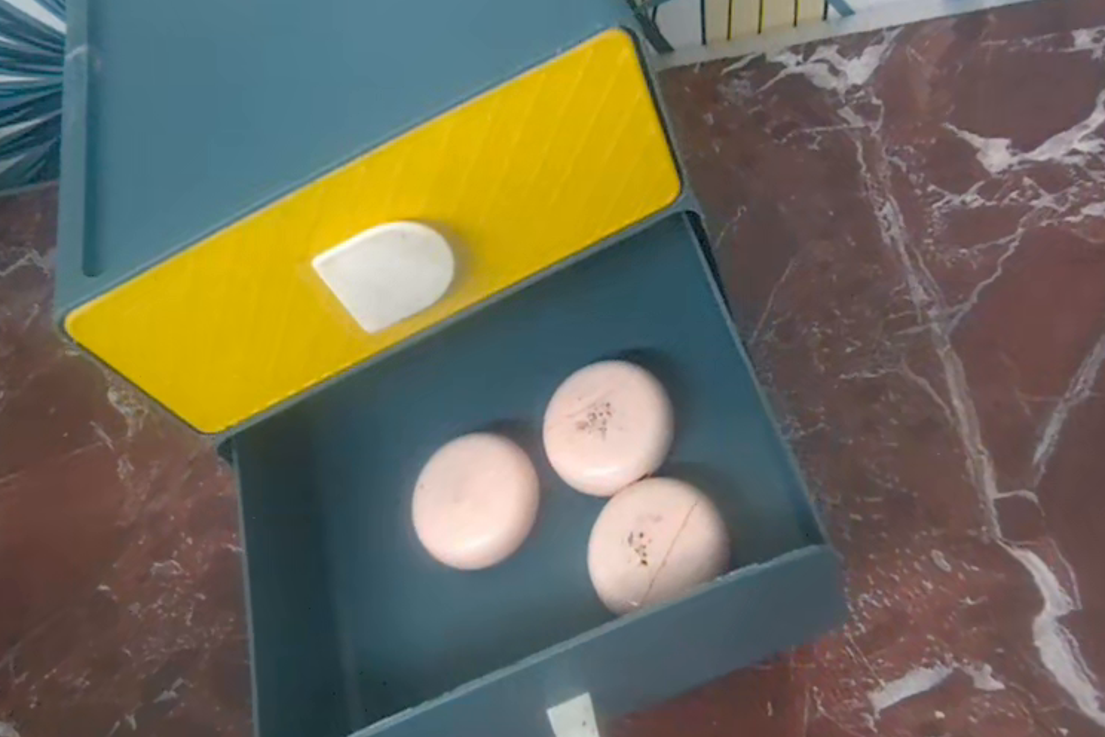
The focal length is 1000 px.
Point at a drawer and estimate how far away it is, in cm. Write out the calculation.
Position in the image: (539, 168)
Edges: (127, 378), (657, 109)
Apparent span = sqrt((657 - 127)^2 + (378 - 109)^2) = 594 px
Real span ≈ 18.4 cm
Distance = focal length * real span / apparent span = 1000 * 18.4 / 594 = 31.0 cm
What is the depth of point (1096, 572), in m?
0.388
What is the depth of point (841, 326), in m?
0.475
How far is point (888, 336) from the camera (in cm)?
46.5
